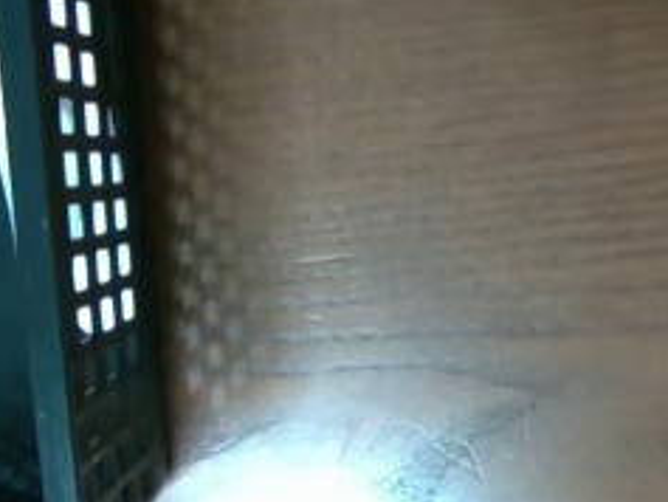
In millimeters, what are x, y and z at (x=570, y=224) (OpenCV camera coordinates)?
(70, -8, 263)

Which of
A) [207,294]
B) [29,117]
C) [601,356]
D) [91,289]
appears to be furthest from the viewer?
[207,294]

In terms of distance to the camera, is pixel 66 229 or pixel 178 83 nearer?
pixel 66 229

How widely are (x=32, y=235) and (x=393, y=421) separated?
0.120 meters

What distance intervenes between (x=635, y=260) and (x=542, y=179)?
37 millimetres

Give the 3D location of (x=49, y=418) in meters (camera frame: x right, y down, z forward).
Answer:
(-0.058, 0.036, 0.207)

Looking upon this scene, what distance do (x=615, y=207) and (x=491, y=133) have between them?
42 millimetres

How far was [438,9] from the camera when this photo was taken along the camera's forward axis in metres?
0.265

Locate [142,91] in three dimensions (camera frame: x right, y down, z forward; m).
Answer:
(-0.053, -0.046, 0.283)

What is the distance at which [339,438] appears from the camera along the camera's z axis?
0.282 metres

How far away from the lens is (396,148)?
0.271 m

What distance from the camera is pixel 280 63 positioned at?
276mm

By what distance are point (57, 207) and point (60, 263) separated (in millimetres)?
12

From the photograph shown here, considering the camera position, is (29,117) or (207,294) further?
(207,294)

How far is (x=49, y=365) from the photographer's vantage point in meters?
0.207

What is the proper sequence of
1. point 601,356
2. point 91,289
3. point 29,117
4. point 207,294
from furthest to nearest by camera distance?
point 207,294 → point 601,356 → point 91,289 → point 29,117

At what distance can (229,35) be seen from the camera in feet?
0.914

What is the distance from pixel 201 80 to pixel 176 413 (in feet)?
0.327

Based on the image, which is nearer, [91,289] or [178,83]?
[91,289]

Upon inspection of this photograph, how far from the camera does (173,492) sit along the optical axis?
11.56 inches

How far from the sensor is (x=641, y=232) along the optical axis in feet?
0.848

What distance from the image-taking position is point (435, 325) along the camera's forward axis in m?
0.273

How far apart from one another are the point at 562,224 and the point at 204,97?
4.35 inches
